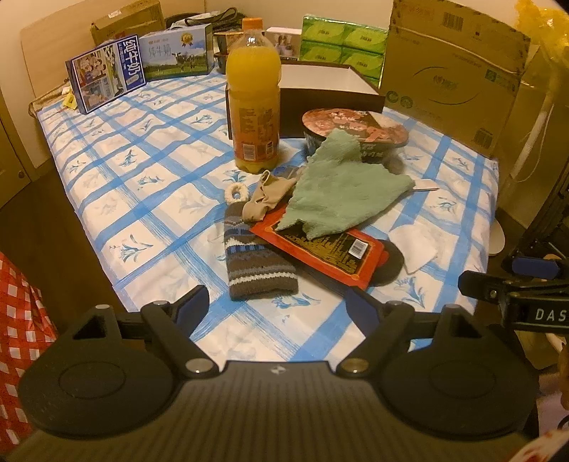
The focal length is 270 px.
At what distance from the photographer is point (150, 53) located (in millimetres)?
781

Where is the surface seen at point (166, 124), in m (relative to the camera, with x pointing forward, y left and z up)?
(0.602, 0.285, 0.257)

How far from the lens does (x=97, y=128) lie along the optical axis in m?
0.616

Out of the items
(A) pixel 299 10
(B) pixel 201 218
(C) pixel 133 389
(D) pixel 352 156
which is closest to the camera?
(C) pixel 133 389

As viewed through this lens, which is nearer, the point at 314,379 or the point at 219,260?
the point at 314,379

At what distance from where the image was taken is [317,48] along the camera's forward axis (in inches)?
27.09

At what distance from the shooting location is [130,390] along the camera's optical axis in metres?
0.044

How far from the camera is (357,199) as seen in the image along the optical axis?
0.398m

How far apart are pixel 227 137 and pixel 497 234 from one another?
1.282 metres

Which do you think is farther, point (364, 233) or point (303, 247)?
point (364, 233)

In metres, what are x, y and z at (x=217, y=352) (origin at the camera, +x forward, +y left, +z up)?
(0.269, 0.069, -0.143)

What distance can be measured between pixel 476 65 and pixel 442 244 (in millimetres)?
511

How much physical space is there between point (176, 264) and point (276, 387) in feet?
1.053

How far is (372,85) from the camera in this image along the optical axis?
1.793 feet

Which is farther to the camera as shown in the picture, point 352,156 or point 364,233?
point 352,156

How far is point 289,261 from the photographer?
354mm

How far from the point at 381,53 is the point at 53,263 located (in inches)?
58.86

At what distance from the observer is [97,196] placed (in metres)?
0.424

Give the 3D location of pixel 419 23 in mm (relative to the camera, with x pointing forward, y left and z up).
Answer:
(479, -380, 543)

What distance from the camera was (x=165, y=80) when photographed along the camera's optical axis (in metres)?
0.862

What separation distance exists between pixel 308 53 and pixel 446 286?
0.753 meters

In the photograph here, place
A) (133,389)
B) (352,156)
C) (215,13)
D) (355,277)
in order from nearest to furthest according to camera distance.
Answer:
(133,389) < (355,277) < (352,156) < (215,13)

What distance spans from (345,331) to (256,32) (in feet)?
1.398
